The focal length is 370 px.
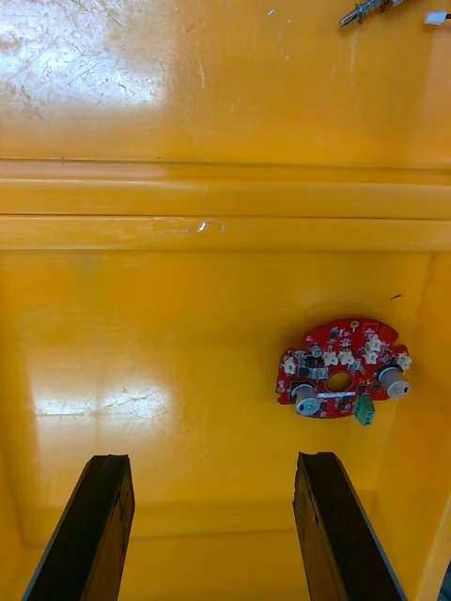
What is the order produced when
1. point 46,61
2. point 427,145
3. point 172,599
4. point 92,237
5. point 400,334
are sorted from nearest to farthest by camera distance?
point 92,237 < point 46,61 < point 427,145 < point 400,334 < point 172,599

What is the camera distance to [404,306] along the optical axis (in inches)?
10.02

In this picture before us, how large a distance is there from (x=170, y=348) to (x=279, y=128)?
154mm

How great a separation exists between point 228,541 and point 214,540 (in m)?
0.01

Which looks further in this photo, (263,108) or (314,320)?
(314,320)

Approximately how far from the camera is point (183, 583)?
0.30m

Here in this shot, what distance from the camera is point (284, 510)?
31.8cm

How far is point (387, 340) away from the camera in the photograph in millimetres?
247

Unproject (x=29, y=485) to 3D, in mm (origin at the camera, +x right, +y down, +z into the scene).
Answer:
(-147, 153, 288)

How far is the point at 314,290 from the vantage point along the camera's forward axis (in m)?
0.24

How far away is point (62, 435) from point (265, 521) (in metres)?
0.19

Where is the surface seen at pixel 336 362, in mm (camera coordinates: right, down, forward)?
(81, 48, 249)

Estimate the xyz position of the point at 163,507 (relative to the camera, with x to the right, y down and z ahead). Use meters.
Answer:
(-0.044, 0.181, 0.307)

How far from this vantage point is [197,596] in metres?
0.29

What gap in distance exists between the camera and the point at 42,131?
201 mm

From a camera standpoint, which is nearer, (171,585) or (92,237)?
(92,237)

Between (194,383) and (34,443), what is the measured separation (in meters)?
0.13

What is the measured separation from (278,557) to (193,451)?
0.425 feet

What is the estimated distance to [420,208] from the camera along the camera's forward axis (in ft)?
0.54

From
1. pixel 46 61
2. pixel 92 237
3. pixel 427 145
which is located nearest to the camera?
pixel 92 237

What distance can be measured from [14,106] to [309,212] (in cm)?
16.6

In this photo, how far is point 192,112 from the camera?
0.20m

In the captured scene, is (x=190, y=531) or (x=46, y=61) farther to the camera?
(x=190, y=531)
